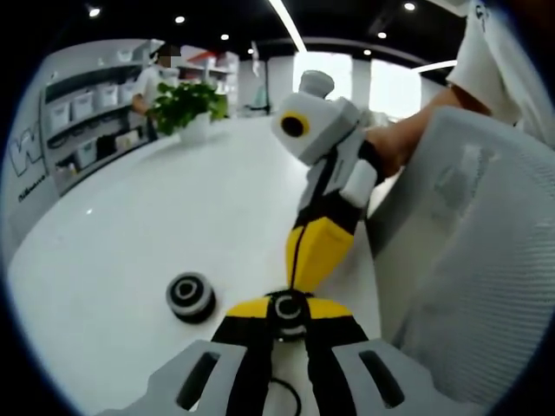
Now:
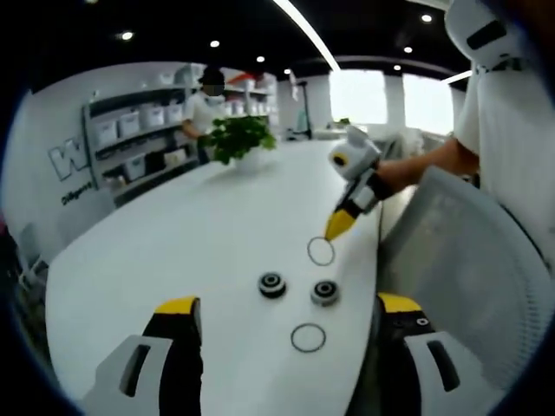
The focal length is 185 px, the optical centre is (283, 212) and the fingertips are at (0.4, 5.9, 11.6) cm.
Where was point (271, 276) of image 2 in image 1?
[187, 282]
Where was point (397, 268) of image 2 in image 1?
[397, 249]
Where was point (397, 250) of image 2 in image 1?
[395, 229]
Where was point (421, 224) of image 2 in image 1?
[435, 188]
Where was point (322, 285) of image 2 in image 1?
[281, 300]
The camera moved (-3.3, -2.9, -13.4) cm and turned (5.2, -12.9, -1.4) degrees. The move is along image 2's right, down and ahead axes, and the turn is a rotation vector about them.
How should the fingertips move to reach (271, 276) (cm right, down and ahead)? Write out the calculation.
Same point in image 1: (187, 282)
Lens distortion: too large to triangulate
Depth by eye ≈ 27.5 cm
Right of the camera ≈ -1.8 cm
Down from the camera ≈ 9.9 cm
Offset = (right, down, depth) − fingertips = (-1.8, 9.9, 27.5) − (0.4, 5.9, 11.6) = (-2.2, 4.0, 15.9) cm
If I closed now, would that point be between the fingertips? no
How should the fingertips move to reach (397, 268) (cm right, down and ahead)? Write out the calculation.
Same point in image 1: (397, 249)
Lens distortion: large, but it mostly cancels out here
Corrected for the turn = (397, 249) rotated by (-5.2, 12.9, 1.4) degrees = (468, 280)
Parallax in x = 468 − 397 = 71 px
Pixels from centre = 468 − 283 = 185 px
Depth = (focal length × move right − pixels from centre × move ahead) / parallax = (185 × (-3.3) − 185 × (-13.4)) / 71 = (-610.5 − (-2479)) / 71 = 1868.5 / 71 = 26.3 cm
Right of the camera ≈ 19.7 cm
Down from the camera ≈ 9.6 cm
Offset = (right, down, depth) − fingertips = (19.7, 9.6, 26.3) − (0.4, 5.9, 11.6) = (19.3, 3.7, 14.7) cm
If I closed now, would that point be between the fingertips? no
